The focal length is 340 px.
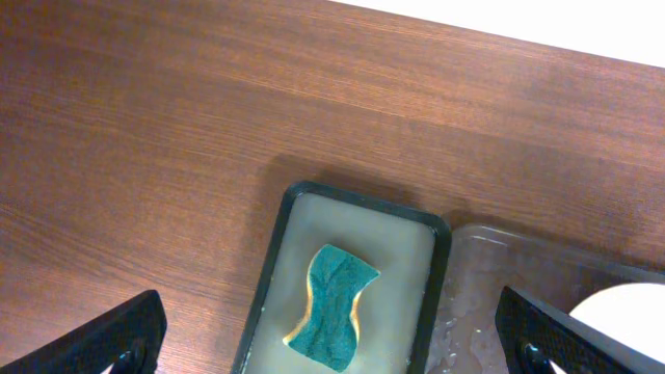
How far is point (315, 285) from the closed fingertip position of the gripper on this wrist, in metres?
0.27

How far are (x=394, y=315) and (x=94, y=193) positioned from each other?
39.0cm

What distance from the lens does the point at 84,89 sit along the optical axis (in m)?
0.44

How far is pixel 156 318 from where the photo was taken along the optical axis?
0.294 ft

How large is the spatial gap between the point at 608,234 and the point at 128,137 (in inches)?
24.02

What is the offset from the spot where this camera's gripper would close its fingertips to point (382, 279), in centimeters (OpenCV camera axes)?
(5.8, 7.2, 29.3)

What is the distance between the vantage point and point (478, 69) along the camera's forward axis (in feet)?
1.49

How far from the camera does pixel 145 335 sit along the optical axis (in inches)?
3.31

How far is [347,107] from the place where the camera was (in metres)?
0.44

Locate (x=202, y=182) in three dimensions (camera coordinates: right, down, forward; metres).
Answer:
(-0.162, -0.007, 0.417)

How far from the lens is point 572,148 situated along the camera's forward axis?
43.1 centimetres

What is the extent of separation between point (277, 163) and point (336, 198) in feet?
0.28

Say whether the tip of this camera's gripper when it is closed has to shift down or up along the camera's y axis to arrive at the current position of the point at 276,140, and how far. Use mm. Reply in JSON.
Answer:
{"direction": "up", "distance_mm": 93}

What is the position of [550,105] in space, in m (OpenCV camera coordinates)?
(0.288, -0.109, 0.444)

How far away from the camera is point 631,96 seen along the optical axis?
448mm

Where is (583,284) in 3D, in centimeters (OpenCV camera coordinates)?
(29.3, 11.3, 39.2)

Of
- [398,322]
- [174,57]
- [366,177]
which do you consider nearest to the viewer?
[398,322]

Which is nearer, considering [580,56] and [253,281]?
[253,281]

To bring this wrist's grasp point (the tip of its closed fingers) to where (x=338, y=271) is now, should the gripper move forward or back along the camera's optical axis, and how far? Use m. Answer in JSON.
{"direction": "forward", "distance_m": 0.266}

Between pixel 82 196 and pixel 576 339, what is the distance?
1.630 ft

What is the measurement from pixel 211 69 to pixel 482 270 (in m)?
0.43

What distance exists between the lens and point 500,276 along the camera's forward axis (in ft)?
1.29

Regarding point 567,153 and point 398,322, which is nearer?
point 398,322

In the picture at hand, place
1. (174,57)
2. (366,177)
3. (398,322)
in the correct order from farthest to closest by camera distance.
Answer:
(174,57) > (366,177) > (398,322)

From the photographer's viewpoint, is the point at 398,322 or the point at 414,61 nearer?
the point at 398,322

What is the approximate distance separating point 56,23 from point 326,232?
0.48 meters

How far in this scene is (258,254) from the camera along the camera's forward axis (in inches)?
15.69
